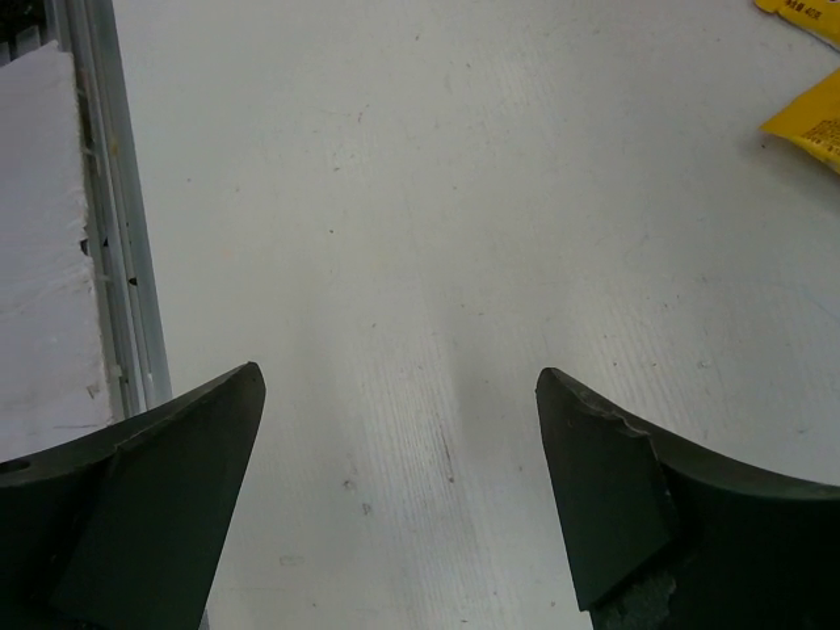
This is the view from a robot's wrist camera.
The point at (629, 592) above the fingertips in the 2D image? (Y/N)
N.
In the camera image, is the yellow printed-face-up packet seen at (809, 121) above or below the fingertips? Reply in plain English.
In the camera image, the yellow printed-face-up packet seen at (809, 121) is above the fingertips.
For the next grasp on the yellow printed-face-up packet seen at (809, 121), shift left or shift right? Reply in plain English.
Relative to the gripper, the yellow printed-face-up packet seen at (809, 121) is on the right.
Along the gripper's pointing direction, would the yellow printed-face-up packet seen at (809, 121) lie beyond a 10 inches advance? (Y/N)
N
